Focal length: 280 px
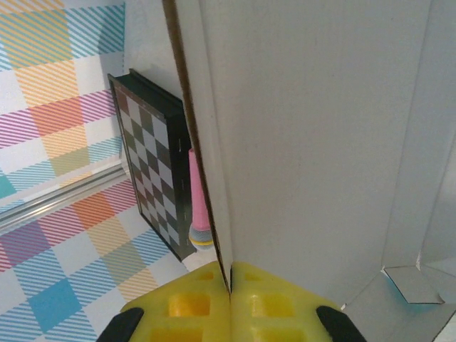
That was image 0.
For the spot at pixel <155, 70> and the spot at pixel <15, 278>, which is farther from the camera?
The spot at pixel <15, 278> is more distant.

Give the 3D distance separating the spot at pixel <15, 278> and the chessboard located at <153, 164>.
Best guess: 49.3cm.

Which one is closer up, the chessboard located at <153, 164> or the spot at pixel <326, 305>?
The spot at pixel <326, 305> is nearer.

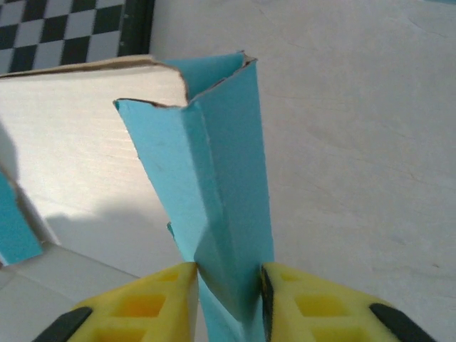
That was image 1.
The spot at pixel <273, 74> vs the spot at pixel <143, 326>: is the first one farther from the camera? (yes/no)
yes

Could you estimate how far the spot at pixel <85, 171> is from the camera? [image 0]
That's 76.7cm.

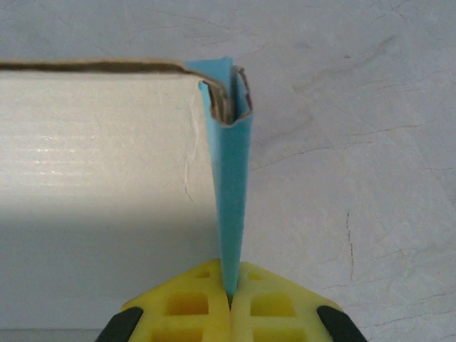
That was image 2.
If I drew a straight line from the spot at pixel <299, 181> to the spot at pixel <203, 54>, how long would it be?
They're about 10.4cm apart.

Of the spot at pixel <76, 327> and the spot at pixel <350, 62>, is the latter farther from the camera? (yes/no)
yes

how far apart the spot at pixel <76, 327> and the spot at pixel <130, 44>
It's about 17.1cm.

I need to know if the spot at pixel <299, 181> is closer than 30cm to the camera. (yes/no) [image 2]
yes

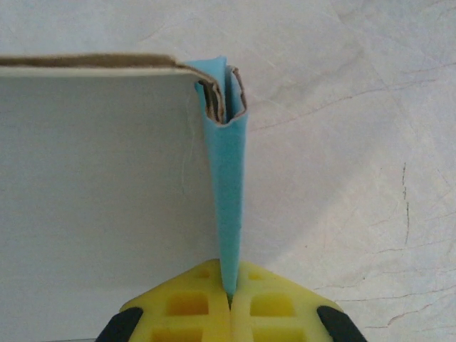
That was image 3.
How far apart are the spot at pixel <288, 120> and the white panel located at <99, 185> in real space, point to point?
It's about 10.5cm.

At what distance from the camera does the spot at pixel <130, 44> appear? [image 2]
Approximately 17.9cm.

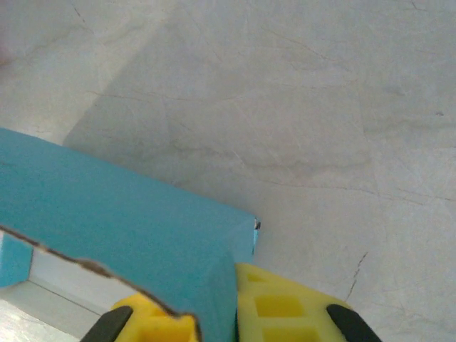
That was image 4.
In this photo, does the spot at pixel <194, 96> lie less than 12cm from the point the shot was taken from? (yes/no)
no

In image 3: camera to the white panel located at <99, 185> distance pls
I'd estimate 14.4cm.

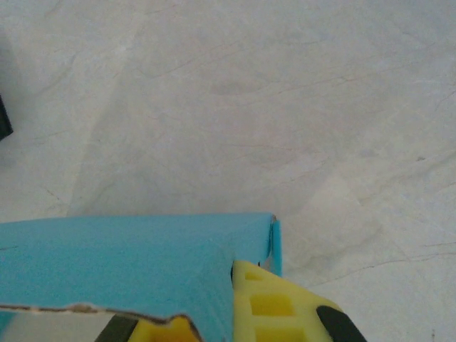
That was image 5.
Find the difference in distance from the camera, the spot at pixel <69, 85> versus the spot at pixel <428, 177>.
My estimate is 8.9cm.

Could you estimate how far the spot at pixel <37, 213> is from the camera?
Maybe 26.2cm.

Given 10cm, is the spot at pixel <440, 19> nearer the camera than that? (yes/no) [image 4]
no

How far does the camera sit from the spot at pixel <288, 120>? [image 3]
About 15.1cm.

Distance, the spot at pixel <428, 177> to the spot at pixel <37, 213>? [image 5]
About 32.6cm.

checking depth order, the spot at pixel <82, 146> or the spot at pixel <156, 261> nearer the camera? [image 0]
The nearer one is the spot at pixel <82, 146>.

